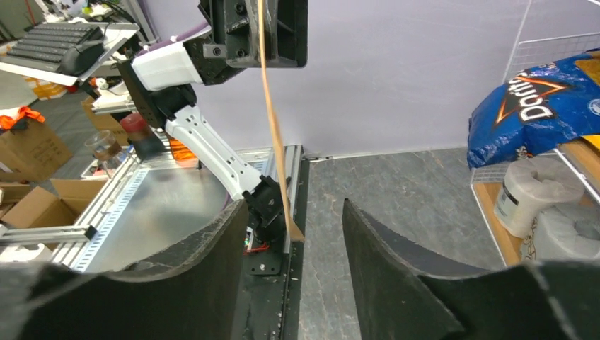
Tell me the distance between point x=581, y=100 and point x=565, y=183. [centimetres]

Best guess: 16.7 centimetres.

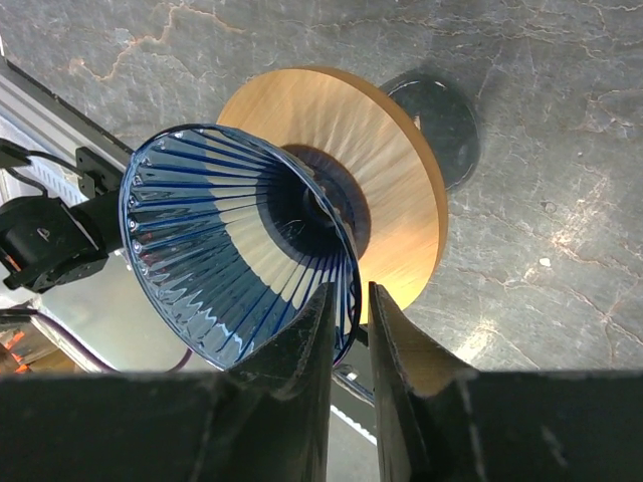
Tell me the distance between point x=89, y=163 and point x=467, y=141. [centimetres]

Best guess: 45.4 centimetres.

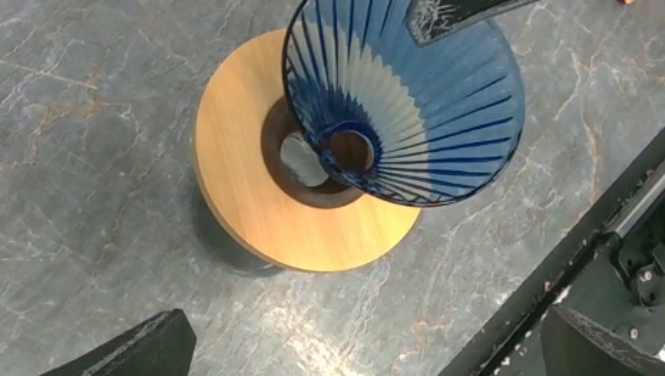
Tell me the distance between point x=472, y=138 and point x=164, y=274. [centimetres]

Best guess: 23.7 centimetres.

